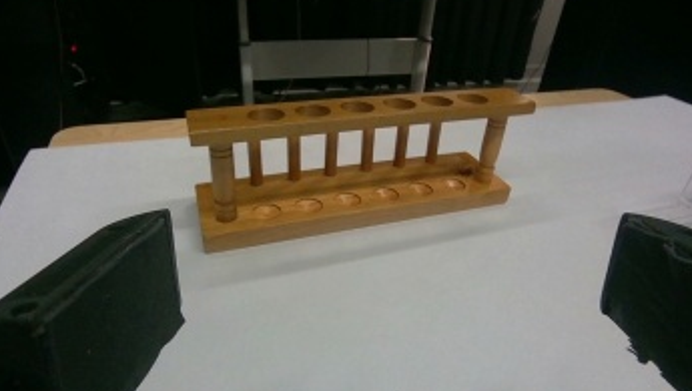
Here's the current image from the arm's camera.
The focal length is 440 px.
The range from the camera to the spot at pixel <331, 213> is 12.0 in.
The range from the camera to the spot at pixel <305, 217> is 11.8 in.
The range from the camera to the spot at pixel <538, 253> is 11.9 in.
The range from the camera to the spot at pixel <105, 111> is 71.4 in.
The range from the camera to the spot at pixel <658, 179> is 16.3 in.
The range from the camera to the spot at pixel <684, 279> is 2.7 in.
